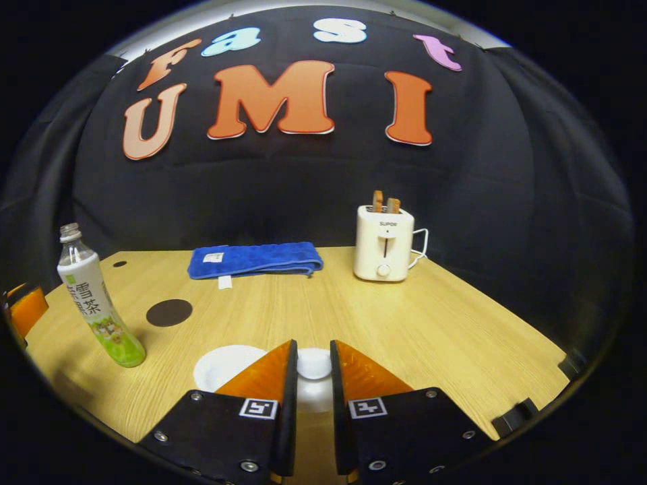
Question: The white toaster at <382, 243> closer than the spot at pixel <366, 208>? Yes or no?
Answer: yes

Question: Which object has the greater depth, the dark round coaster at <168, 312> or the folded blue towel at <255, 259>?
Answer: the folded blue towel

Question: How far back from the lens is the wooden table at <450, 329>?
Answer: about 29.0 cm

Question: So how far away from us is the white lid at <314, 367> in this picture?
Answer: about 11.4 cm

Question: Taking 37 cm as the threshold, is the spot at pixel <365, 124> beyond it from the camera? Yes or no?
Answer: yes

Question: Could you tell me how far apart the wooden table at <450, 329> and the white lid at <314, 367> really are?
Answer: about 29.2 cm

